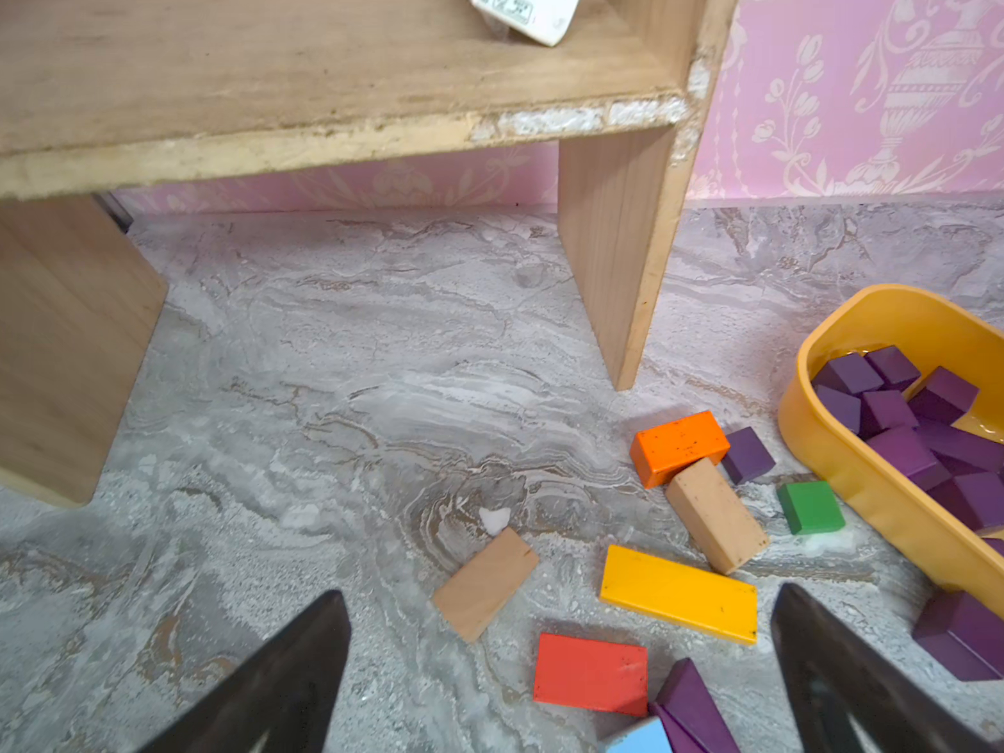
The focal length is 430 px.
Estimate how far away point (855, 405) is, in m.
0.310
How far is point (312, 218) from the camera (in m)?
0.466
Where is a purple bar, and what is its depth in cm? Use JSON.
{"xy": [897, 444], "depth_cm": 28.9}
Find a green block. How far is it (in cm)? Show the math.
Pixel: (808, 500)
Opposite edges: (786, 516), (835, 498)
Size in pixels = sqrt((835 - 786)**2 + (516 - 498)**2) = 52 px
Real size ~ 3.5 cm
Depth = focal length * real size / size in pixels = 430 * 3.5 / 52 = 28.9 cm
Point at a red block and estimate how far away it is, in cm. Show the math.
Pixel: (590, 674)
Opposite edges: (536, 667), (647, 683)
Size in pixels = sqrt((647 - 536)**2 + (683 - 667)**2) = 112 px
Real size ~ 6.0 cm
Depth = focal length * real size / size in pixels = 430 * 6.0 / 112 = 23.0 cm
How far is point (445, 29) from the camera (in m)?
0.208
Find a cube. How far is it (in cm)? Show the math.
Pixel: (962, 631)
Opposite edges: (944, 666), (990, 611)
Size in pixels = sqrt((990 - 944)**2 + (666 - 611)**2) = 72 px
Real size ~ 3.9 cm
Depth = focal length * real size / size in pixels = 430 * 3.9 / 72 = 23.3 cm
